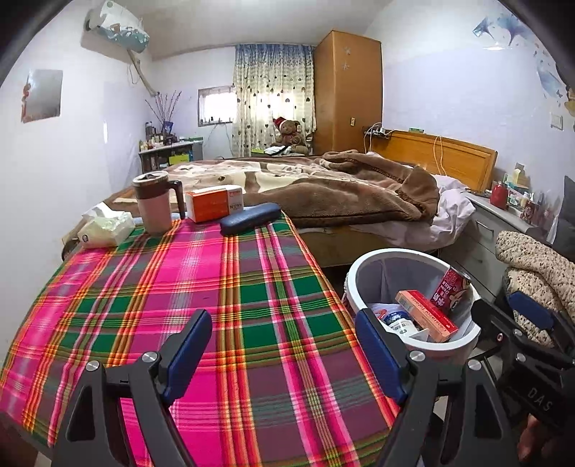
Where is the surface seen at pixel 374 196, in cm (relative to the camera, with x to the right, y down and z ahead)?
(32.7, -20.2, 74.6)

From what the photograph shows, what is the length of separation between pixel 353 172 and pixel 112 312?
4.806 ft

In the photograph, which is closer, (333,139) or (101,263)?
(101,263)

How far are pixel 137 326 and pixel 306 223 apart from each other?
61.8 cm

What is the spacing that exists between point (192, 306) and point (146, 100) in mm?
2997

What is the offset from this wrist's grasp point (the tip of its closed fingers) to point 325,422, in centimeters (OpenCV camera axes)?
(3.4, 10.9, 1.3)

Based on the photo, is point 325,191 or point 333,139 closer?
point 325,191

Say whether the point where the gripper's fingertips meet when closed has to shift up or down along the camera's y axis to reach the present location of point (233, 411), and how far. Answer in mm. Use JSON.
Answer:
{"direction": "down", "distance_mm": 104}

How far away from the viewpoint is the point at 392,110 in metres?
1.633

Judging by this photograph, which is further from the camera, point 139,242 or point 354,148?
point 354,148

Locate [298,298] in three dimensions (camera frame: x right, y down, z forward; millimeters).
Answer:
(17, 62, 286)

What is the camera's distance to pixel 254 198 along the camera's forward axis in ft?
2.497

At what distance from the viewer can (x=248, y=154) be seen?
257.6 centimetres

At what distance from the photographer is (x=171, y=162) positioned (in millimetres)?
2178

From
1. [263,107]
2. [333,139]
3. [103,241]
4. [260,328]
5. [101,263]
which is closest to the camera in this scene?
[260,328]

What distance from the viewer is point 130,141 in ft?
5.723

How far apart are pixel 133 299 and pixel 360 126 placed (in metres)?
2.313

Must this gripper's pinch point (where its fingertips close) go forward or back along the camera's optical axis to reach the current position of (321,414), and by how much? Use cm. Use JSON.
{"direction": "forward", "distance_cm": 1.9}

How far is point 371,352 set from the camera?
0.090 m

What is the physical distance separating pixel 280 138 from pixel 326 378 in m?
2.787

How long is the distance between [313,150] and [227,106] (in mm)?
1266

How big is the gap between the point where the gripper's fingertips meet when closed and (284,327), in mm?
120

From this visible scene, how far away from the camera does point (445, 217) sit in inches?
27.20

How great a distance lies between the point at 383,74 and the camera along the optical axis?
157.1 centimetres

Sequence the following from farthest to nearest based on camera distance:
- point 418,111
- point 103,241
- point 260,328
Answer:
point 418,111
point 103,241
point 260,328

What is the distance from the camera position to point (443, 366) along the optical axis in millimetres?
64

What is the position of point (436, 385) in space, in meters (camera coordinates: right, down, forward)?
(0.054, 0.048, 0.053)
